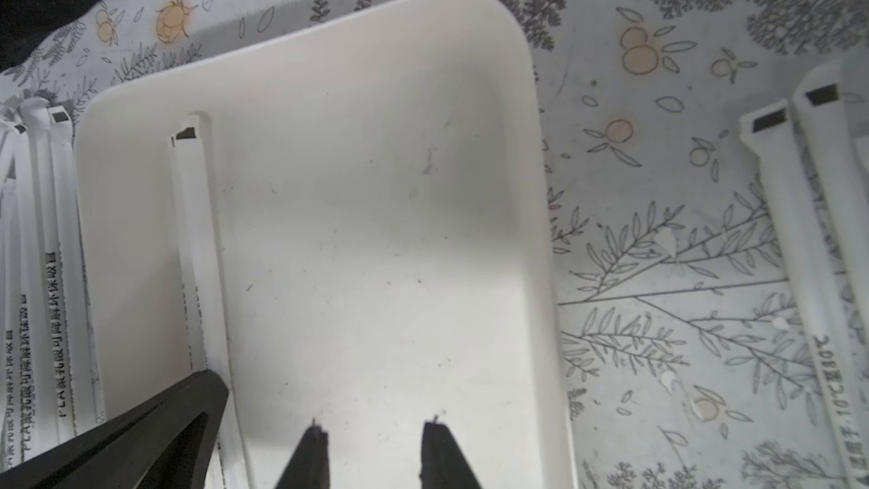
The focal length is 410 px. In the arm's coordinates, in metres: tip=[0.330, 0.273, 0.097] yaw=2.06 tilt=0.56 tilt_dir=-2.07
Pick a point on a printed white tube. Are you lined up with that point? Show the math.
Printed white tube: pixel (766, 127)
Where the gripper would land: (438, 346)
Error right in the image ≈ 0.108 m
Error up in the image ≈ 0.078 m
Image right, in the arm's axes = (cos(yaw), sin(yaw)) = (cos(2.06), sin(2.06)) = (-0.470, 0.883)
Image up, in the arm's axes = (-sin(yaw), cos(yaw)) = (-0.883, -0.470)
Move = error right × image right + error up × image up = 0.108 × (-0.470, 0.883) + 0.078 × (-0.883, -0.470) = (-0.120, 0.059) m
New position = tip + move = (0.330, 0.273) + (-0.120, 0.059) = (0.210, 0.332) m
Distance to move = √((-0.120)² + 0.059²) = 0.134 m
Lined up (within 0.02 m)? 0.134 ≥ 0.02, so no
